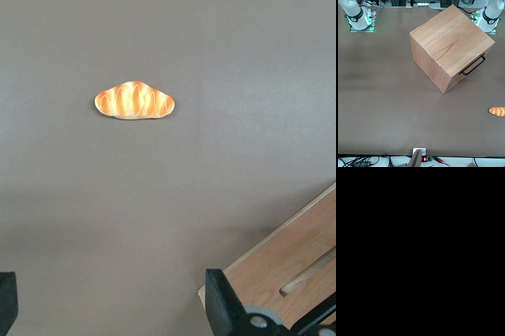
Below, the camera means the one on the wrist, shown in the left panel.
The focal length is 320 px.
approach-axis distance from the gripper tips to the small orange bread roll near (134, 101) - 38.4 cm
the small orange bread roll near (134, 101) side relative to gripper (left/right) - right
